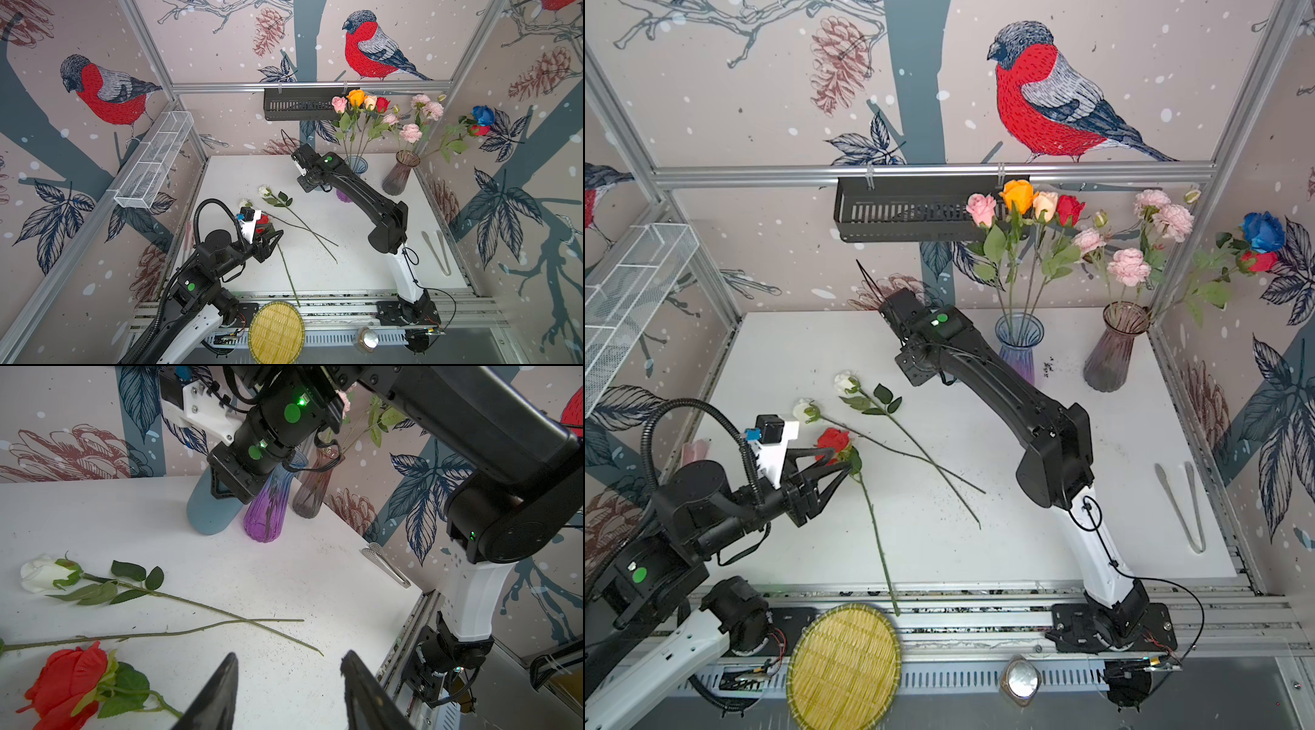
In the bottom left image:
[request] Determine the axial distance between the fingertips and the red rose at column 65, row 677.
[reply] 7.7 cm more.
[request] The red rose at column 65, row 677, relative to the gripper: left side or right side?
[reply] It's left for the red rose at column 65, row 677.
